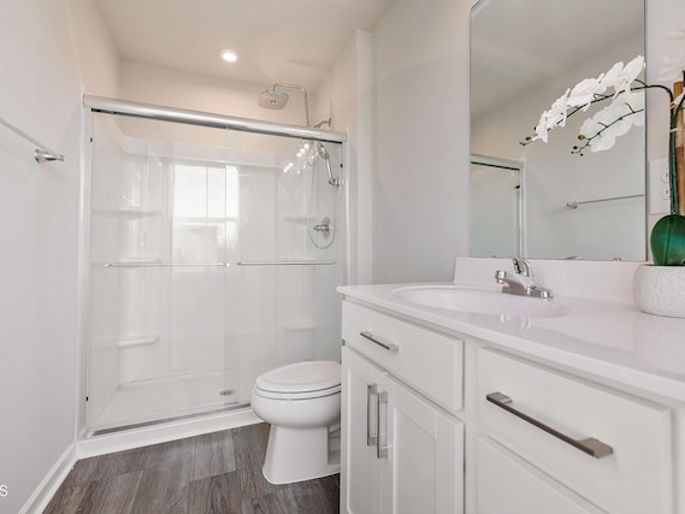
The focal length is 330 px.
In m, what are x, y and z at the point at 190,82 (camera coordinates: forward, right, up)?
(2.77, -1.25, 1.44)

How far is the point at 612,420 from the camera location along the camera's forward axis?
0.37 metres

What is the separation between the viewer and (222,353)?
91.8 inches

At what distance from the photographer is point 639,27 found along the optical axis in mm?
820

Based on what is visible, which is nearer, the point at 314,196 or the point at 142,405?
the point at 142,405

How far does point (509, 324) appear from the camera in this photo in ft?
1.84

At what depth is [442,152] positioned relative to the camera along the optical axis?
1.48 metres

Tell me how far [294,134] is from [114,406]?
1.91m

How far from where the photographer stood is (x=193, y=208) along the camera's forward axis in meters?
2.31

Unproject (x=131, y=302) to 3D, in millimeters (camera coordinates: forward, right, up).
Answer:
(2138, -1331, -290)

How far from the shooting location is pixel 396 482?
2.62ft

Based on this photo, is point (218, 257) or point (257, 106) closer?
point (218, 257)

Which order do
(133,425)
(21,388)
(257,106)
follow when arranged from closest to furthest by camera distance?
(21,388), (133,425), (257,106)

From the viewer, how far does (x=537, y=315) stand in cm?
87

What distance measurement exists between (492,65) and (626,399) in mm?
1313

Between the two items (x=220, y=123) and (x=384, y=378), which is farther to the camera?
(x=220, y=123)

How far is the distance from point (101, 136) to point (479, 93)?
1.95 meters

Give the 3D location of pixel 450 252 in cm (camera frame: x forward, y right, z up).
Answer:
(144, 48, 2)

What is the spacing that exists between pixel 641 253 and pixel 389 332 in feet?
2.20

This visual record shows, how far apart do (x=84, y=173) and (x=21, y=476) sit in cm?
132

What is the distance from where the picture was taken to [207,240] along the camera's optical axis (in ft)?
7.57

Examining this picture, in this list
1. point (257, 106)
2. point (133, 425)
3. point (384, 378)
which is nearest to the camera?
point (384, 378)

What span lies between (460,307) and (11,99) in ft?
5.34
